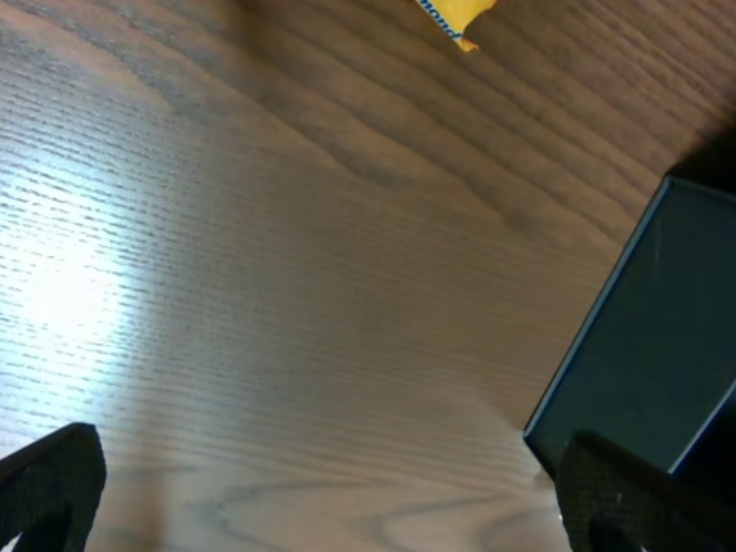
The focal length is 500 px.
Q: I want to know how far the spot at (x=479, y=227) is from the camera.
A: 248 millimetres
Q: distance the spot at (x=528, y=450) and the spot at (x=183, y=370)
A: 235 millimetres
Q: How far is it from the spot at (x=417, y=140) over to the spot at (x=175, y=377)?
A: 160 millimetres
